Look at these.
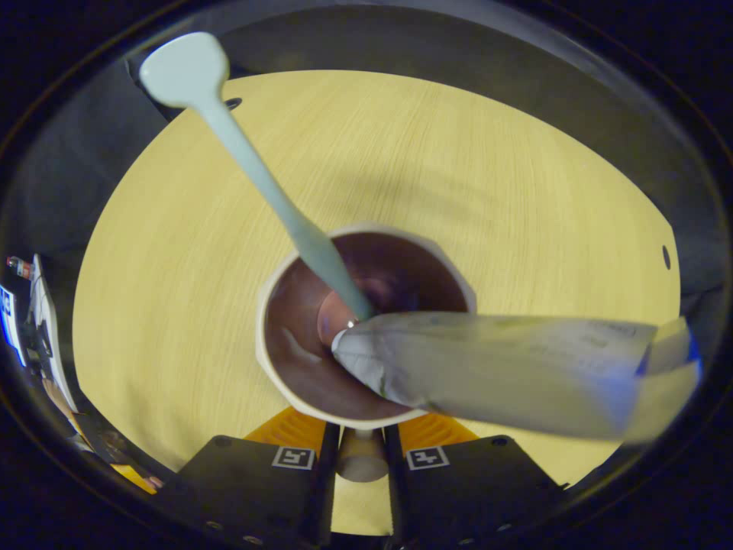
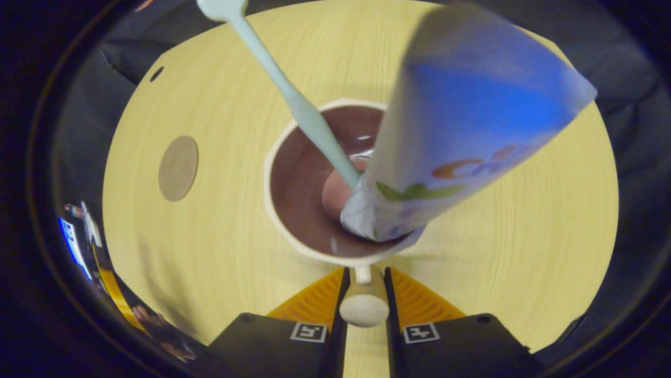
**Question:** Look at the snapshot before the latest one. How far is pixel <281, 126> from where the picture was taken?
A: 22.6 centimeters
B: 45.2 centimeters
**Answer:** A: 22.6 centimeters

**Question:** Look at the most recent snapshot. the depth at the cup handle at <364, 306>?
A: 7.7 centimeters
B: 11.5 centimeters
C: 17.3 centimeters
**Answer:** A: 7.7 centimeters

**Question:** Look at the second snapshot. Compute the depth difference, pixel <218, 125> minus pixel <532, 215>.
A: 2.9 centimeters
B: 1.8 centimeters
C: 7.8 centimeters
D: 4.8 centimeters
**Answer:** C: 7.8 centimeters

